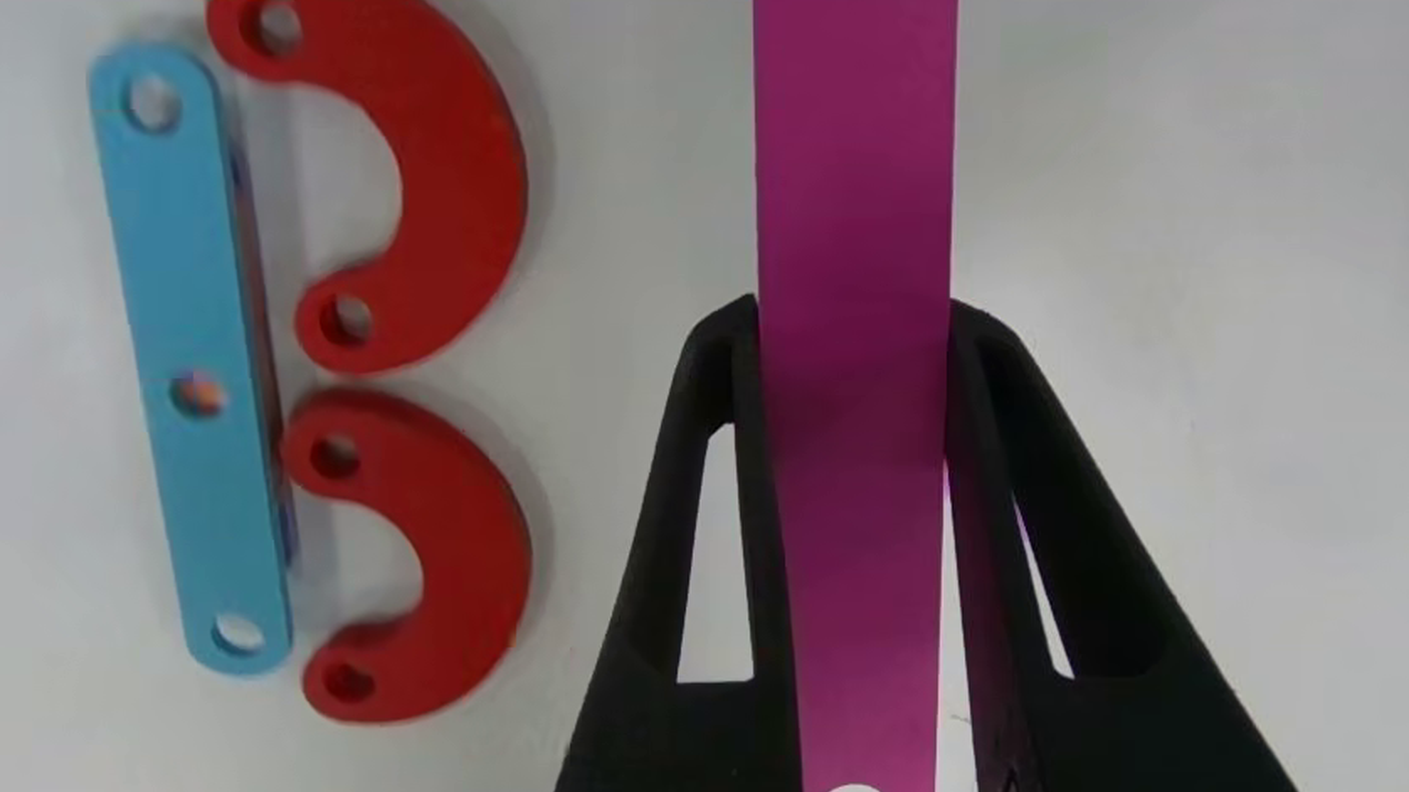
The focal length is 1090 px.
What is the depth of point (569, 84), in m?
0.19
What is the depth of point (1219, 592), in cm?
22.7
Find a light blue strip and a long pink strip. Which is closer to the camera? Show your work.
Light blue strip: pixel (192, 357), depth ≈ 19.1 cm
Long pink strip: pixel (858, 123), depth ≈ 11.3 cm
Compare the depths: 11.3 < 19.1
Answer: long pink strip
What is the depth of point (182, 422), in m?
0.20
